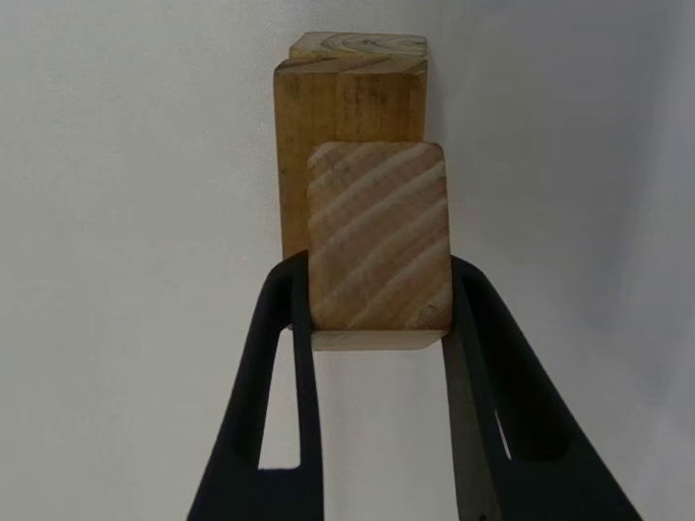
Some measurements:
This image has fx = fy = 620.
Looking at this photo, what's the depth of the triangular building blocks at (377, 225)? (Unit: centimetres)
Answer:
Maybe 10.0 centimetres.
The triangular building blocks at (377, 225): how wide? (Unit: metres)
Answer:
Somewhere near 0.022 metres.
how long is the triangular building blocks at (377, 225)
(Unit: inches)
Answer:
1.3 inches, roughly.
